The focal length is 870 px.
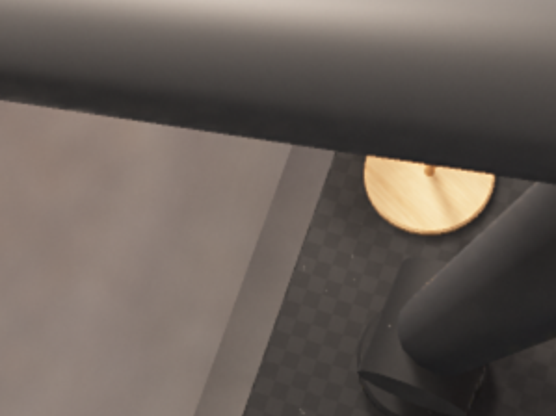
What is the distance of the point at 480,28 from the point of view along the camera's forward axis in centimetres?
27.5

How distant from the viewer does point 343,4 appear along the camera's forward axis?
297mm

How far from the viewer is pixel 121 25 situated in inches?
13.37

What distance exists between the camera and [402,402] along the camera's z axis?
0.872 m

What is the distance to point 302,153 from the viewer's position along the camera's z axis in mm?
1843

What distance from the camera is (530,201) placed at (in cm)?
41.7

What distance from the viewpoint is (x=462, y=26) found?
0.278 metres

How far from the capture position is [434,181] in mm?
971

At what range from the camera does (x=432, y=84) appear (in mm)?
284
